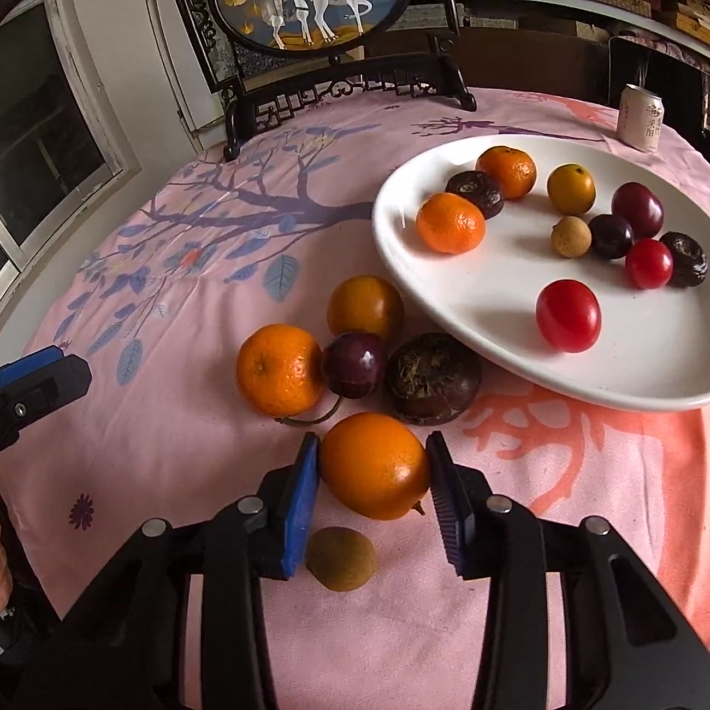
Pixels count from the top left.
Relative to the dark plum located at [355, 365], the white plate located at [654, 350] is on the right in the image.
The side of the image the white plate located at [654, 350] must move toward to reach the brown wrinkly fruit located at [433, 378] is the left.
In this shot, the vertical image direction of the white plate located at [654, 350] with respect to the small brown longan located at [341, 557] is up.
The white plate located at [654, 350], as compared with the small brown longan located at [341, 557], is found further to the right in the image.
The photo shows the mandarin located at [280, 369], relative to the brown wrinkly fruit located at [433, 378], on the left.
Toward the brown wrinkly fruit located at [433, 378], the small brown longan located at [341, 557] must move in the image in this vertical direction: up.
Vertical direction in the photo, the small brown longan located at [341, 557] to the mandarin located at [280, 369]: up.
